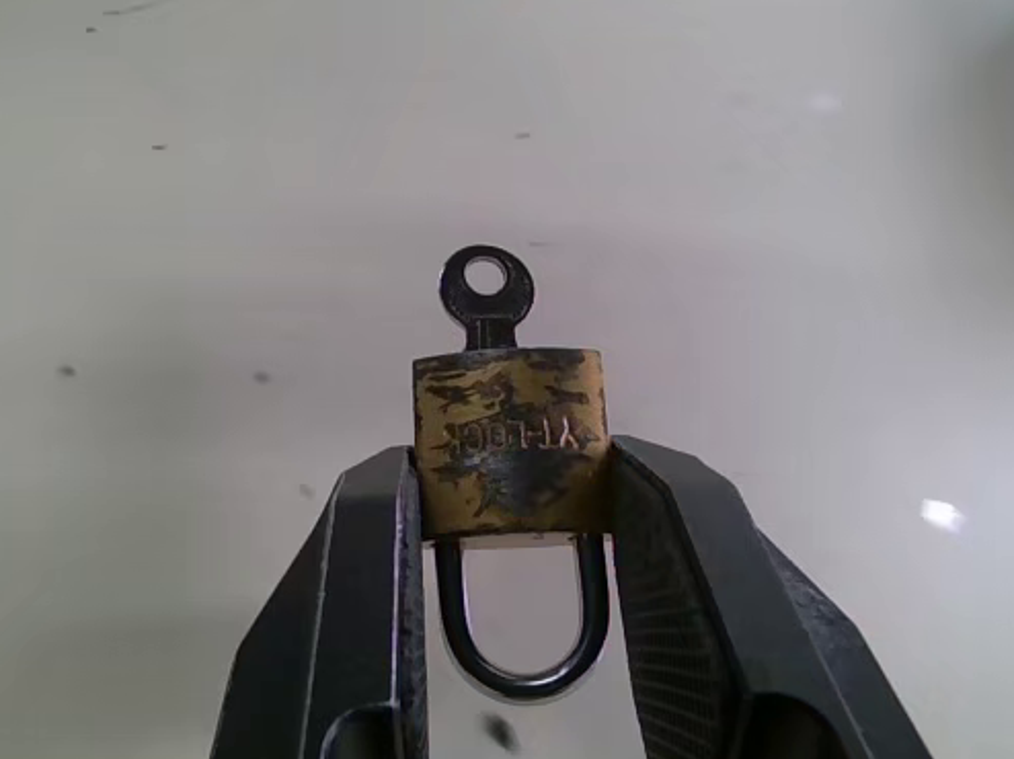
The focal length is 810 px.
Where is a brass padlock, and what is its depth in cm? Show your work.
Pixel: (514, 444)
Opposite edges: (506, 252), (519, 699)
Span in the image = √((519 - 506)² + (699 - 252)²) = 447 px
True span ≈ 5.5 cm
Distance from the camera = focal length · true span / span in the image = 810 · 5.5 / 447 = 10.0 cm
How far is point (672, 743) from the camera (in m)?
0.07
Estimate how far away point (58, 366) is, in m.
0.13
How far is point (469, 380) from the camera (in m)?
0.10
